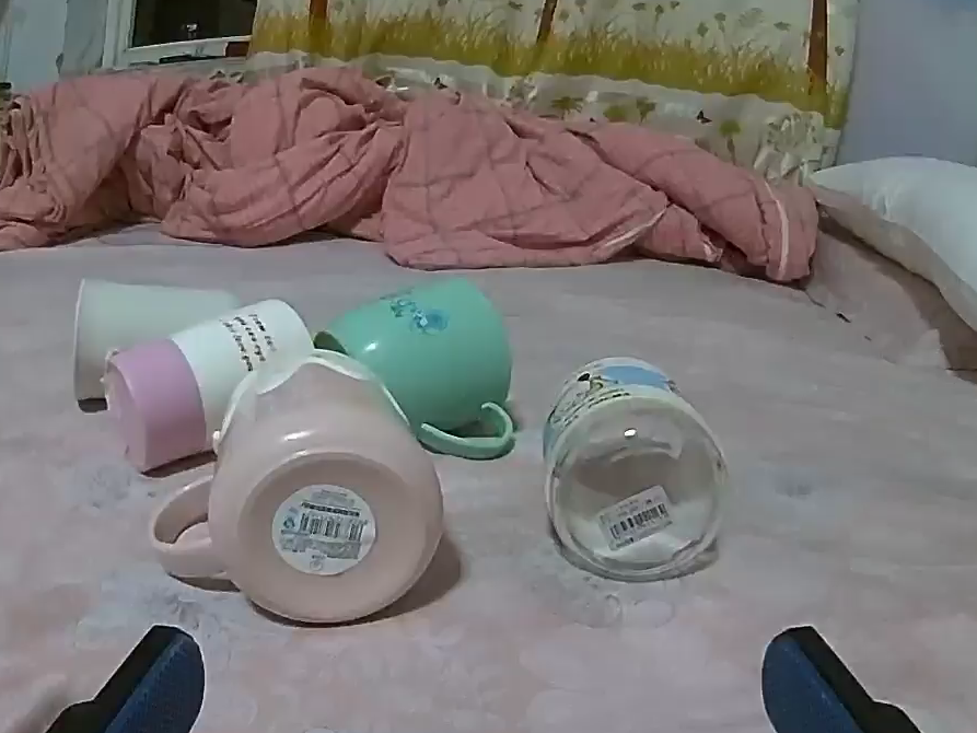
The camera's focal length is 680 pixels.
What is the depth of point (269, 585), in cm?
22.1
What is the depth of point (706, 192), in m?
1.034
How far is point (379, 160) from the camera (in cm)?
99.5
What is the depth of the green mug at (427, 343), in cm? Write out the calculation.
True span ≈ 10.7 cm
Edges: (379, 299), (514, 424)
Apparent span = √((514 − 379)² + (424 − 299)²) = 184 px
Distance = focal length × true span ÷ apparent span = 680 × 10.7 ÷ 184 = 39.5 cm
